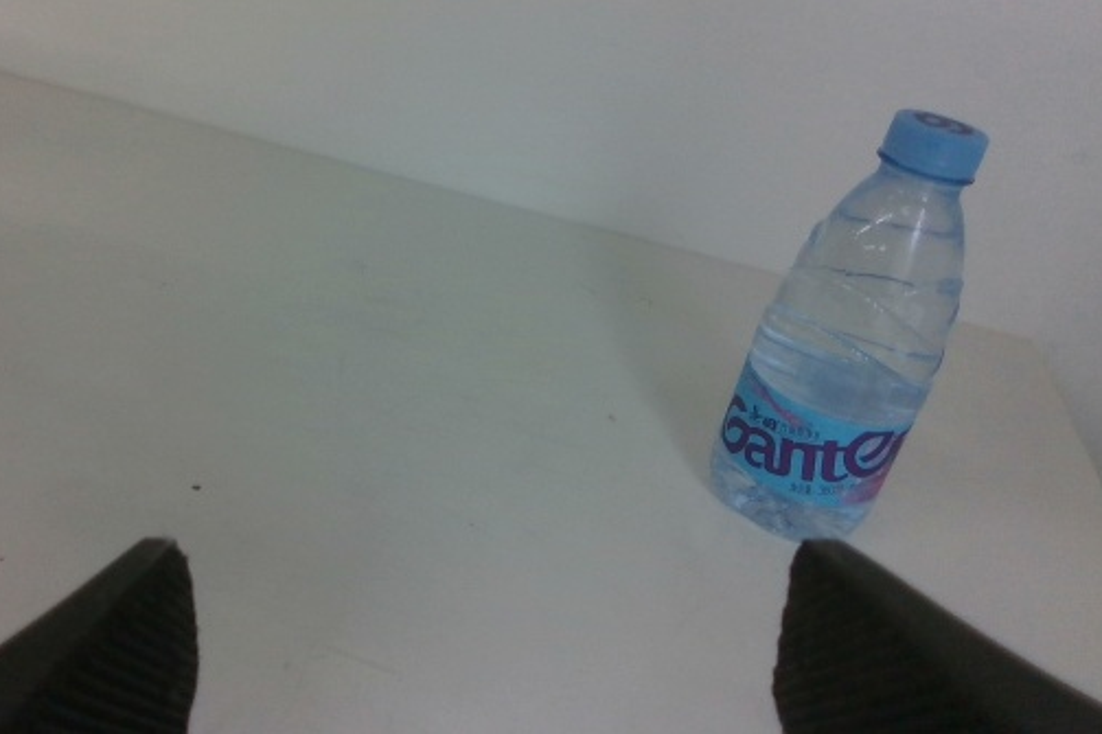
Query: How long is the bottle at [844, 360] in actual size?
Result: ~6.5 inches
